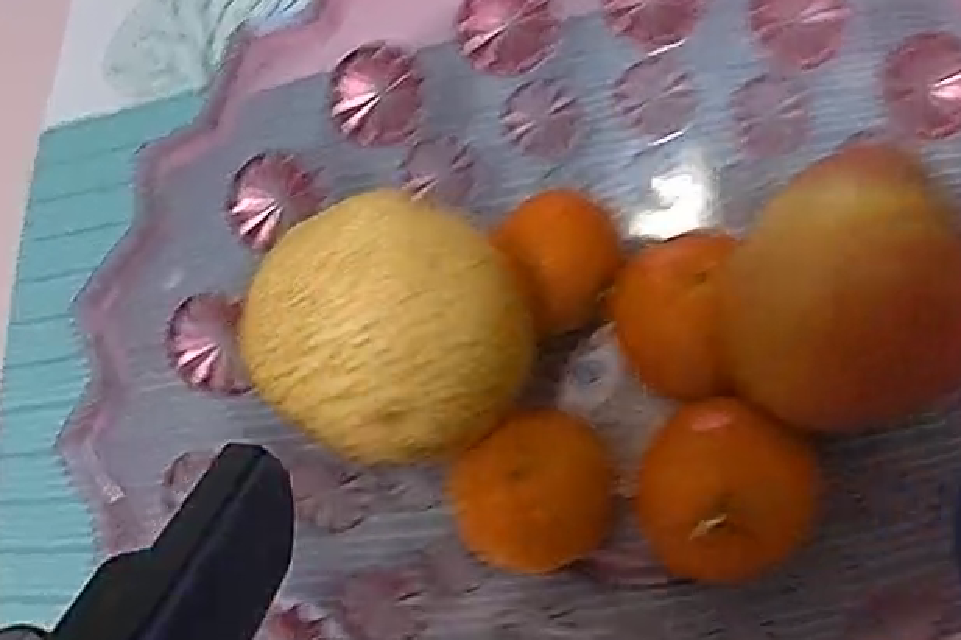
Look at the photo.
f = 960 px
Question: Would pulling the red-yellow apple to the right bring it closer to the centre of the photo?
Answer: No.

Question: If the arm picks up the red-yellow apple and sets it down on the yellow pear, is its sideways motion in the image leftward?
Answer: Yes.

